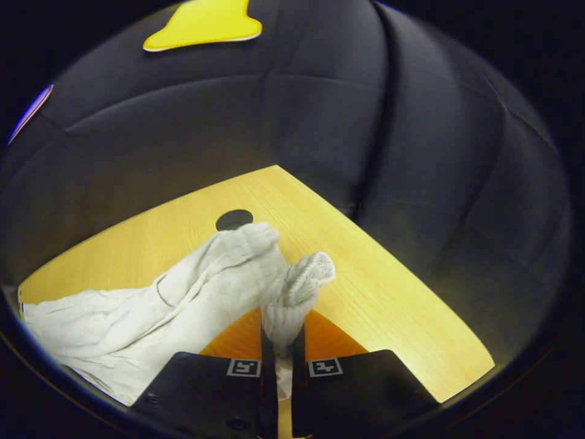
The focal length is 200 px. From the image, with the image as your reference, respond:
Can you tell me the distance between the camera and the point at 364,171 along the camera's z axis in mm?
435

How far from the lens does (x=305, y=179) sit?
48.4 centimetres

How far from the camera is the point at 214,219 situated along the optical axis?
0.317 metres

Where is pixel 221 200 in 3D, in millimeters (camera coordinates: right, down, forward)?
(-136, -41, 356)

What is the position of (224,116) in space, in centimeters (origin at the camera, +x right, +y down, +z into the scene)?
(-11.7, -20.9, 28.5)

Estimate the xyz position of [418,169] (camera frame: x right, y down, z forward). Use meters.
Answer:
(0.258, -0.117, 0.327)

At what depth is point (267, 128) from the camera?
355mm

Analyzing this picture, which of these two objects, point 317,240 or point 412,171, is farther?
point 412,171

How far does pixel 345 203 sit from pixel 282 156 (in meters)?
0.214

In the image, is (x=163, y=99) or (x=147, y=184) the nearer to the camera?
(x=163, y=99)

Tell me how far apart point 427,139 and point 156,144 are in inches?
19.44

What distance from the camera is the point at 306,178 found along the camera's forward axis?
0.482m

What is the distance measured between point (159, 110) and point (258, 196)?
260mm

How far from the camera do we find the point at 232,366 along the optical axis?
58mm

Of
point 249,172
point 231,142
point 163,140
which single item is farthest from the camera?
point 249,172

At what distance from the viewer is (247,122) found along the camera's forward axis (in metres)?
0.319

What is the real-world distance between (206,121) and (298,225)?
10.18 inches

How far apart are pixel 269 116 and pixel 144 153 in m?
0.246

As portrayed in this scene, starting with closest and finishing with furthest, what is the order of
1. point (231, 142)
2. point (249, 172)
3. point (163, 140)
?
1. point (163, 140)
2. point (231, 142)
3. point (249, 172)

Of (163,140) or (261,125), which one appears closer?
(163,140)

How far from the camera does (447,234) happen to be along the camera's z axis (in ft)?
1.136

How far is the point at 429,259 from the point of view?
390mm

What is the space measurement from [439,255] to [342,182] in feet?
1.079
